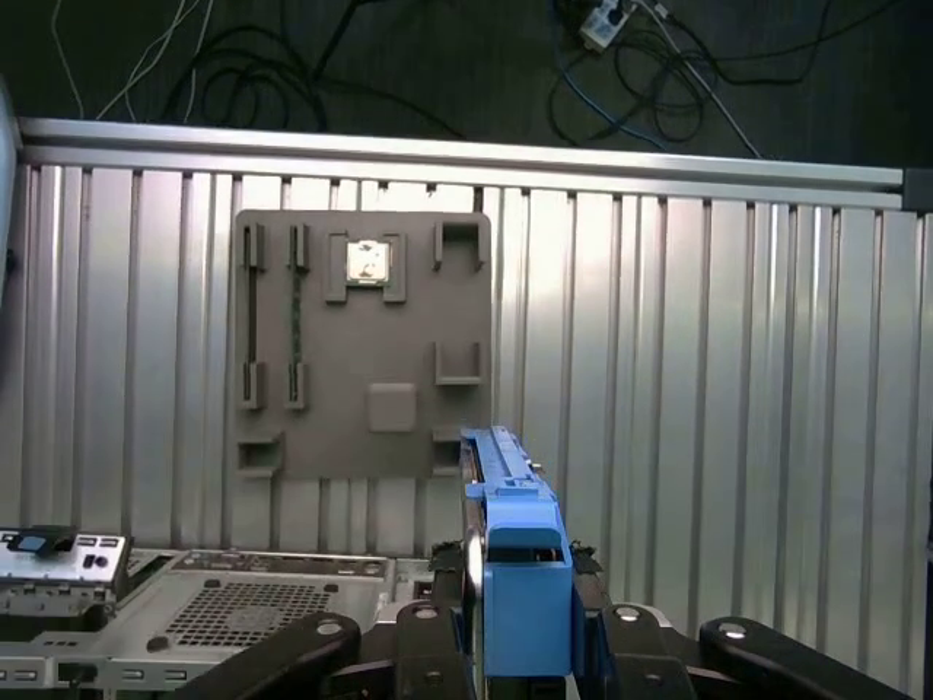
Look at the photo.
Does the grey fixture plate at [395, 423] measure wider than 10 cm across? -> Yes.
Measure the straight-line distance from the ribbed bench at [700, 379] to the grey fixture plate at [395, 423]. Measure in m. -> Approx. 0.263 m.
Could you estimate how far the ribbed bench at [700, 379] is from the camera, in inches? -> Approx. 19.6 in.
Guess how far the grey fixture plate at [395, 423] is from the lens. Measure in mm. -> Approx. 470 mm.
